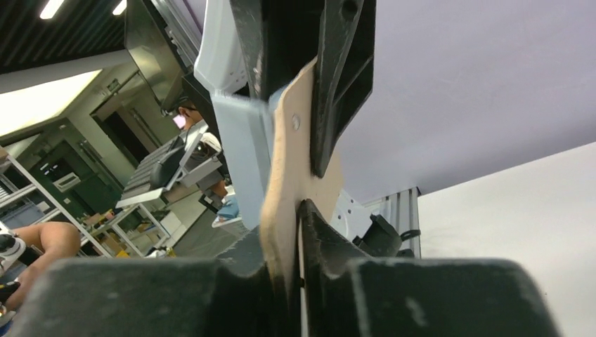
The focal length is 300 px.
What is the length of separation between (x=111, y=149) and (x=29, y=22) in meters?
2.128

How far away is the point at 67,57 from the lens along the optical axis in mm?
3640

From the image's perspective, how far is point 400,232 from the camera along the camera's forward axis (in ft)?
2.046

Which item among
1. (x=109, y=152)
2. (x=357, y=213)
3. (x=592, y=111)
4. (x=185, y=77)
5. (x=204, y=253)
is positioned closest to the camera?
(x=185, y=77)

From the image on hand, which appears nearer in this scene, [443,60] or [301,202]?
[301,202]

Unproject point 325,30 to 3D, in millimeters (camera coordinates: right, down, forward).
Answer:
(14, -66, 143)

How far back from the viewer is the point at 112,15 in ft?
11.559

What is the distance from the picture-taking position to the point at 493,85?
0.578m

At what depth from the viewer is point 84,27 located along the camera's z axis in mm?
3361

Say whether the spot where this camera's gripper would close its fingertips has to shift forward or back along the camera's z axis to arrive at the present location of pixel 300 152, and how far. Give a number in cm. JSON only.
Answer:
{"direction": "back", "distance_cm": 1.9}

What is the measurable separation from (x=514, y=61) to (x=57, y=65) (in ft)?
14.917

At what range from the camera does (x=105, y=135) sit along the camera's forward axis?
14.871 ft

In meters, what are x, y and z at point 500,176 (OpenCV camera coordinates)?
(0.404, 0.014, 0.596)

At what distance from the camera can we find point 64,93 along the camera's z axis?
425.9 centimetres

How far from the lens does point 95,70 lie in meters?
3.908

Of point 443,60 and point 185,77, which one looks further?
point 443,60

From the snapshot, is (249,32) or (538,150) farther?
(538,150)

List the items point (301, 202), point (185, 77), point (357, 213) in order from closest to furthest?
point (301, 202) → point (185, 77) → point (357, 213)

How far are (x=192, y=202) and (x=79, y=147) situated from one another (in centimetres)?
183.7

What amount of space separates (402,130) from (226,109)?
58.3 centimetres

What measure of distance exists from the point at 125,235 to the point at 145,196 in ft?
13.417

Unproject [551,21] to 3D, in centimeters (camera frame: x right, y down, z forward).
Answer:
(42.8, -24.9, 50.7)

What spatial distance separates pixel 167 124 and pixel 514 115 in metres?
4.886

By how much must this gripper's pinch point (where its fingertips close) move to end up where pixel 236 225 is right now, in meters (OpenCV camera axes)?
(-0.191, 0.162, 0.827)

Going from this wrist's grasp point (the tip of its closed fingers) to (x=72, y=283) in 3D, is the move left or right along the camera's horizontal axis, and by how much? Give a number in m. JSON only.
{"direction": "left", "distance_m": 0.023}

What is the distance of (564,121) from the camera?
57.0 centimetres

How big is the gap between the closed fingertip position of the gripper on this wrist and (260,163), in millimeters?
29
